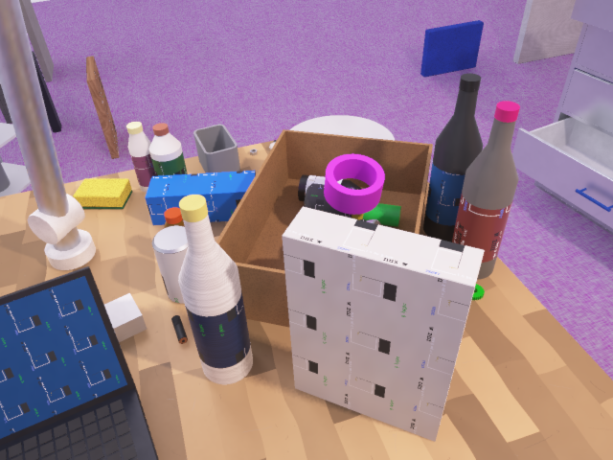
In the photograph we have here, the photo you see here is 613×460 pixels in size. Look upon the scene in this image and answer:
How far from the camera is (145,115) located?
2.757m

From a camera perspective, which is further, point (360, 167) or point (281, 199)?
point (281, 199)

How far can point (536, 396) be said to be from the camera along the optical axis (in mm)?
714

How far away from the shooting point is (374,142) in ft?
3.337

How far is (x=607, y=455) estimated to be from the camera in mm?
649

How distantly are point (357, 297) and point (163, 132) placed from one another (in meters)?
0.631

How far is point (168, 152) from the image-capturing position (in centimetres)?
102.9

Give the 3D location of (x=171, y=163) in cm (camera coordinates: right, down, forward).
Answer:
(-27.6, -13.7, 104.5)

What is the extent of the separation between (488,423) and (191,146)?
6.835 ft

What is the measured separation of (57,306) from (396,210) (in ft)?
1.953

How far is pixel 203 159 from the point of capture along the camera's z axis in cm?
113.1

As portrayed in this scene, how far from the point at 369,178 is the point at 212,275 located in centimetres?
42.2

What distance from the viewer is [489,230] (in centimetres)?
81.3

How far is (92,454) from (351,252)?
1.429 feet

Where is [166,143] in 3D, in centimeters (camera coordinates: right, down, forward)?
(-28.3, -17.5, 102.7)

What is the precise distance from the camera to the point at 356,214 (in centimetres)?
90.2

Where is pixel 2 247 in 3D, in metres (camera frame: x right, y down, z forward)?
(-0.596, 0.034, 0.988)

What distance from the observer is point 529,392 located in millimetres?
718

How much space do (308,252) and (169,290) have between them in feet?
1.267
